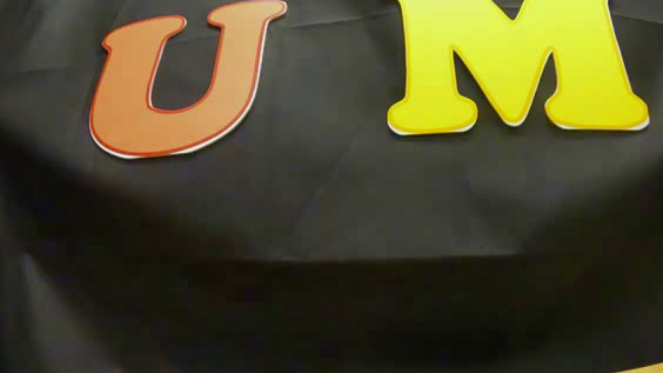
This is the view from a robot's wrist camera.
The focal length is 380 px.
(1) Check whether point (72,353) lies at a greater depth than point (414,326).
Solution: yes
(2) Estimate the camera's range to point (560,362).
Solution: Depth: 0.358 m.
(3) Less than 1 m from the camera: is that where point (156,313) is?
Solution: yes
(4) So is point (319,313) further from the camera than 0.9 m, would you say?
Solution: no
